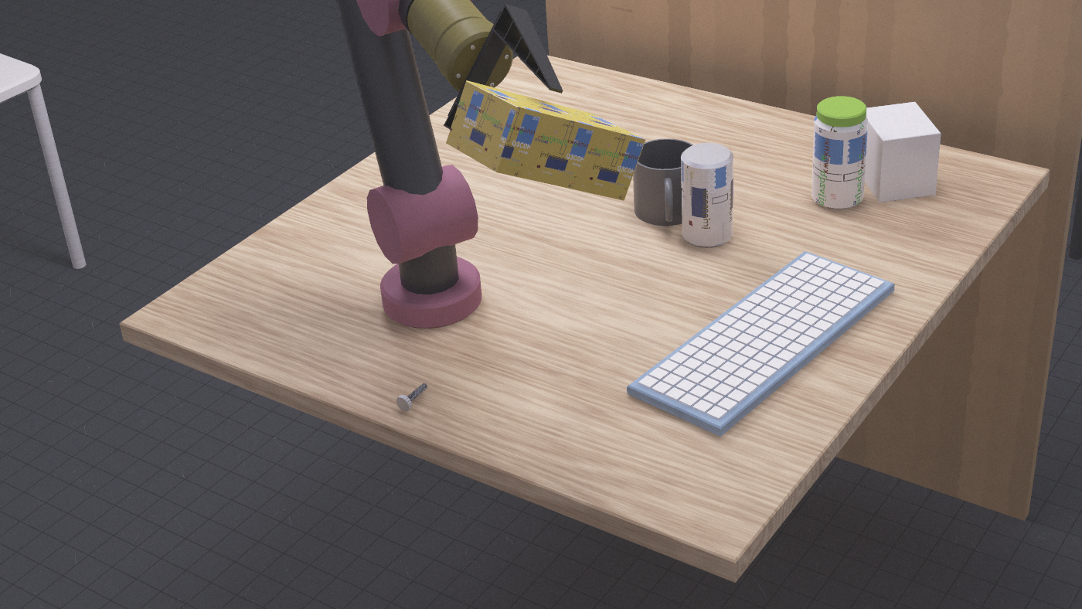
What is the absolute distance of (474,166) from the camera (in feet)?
7.49

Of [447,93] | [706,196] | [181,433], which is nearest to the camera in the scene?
[706,196]

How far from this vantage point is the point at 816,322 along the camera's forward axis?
1.88 m

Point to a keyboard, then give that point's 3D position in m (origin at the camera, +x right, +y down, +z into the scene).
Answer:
(760, 342), at (0.254, 0.044, 1.848)

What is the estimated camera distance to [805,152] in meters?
2.26

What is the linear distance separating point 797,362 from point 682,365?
0.428 ft

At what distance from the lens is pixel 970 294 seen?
8.030 ft

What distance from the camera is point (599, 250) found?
81.54 inches

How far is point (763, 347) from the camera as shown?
1840mm

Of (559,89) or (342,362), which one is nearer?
(559,89)

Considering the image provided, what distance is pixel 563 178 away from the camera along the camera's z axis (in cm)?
151.8

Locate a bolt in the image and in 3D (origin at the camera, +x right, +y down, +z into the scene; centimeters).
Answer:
[407, 400], at (-15.0, 10.8, 179.7)

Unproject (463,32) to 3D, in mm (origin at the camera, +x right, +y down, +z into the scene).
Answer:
(-79, -278, 1632)

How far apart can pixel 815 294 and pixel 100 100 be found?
8.961 ft

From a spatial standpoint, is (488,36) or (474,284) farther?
(474,284)

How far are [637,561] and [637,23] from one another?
86.5 cm

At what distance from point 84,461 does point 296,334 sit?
1.10 meters

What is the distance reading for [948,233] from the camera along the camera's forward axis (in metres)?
2.05

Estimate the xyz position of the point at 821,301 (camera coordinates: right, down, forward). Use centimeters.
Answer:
(33.6, -0.3, 191.4)
